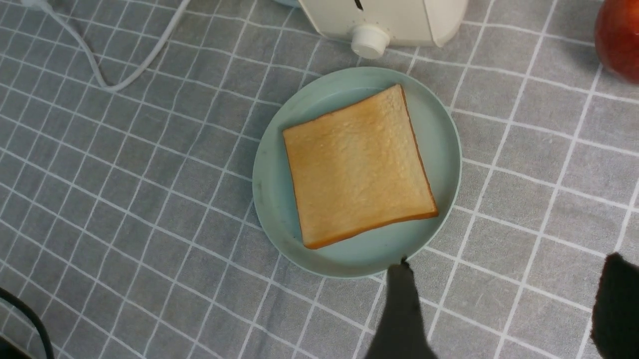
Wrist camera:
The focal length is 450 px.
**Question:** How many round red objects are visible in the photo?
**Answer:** There is one round red object visible, partly cut off by the edge of the photo.

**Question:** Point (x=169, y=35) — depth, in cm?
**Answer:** 55.1

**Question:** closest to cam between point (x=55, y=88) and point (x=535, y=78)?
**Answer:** point (x=535, y=78)

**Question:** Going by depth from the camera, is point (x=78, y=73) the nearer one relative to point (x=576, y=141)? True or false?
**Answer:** false

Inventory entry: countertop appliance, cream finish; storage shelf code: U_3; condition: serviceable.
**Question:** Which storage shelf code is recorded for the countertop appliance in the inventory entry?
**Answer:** The recorded storage shelf code is U_3.

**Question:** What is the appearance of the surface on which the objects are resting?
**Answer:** The objects rest on a grey surface patterned with a grid of white lines.

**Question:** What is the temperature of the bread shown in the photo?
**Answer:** The photo cannot show that.

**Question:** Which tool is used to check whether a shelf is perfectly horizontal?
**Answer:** A spirit level.

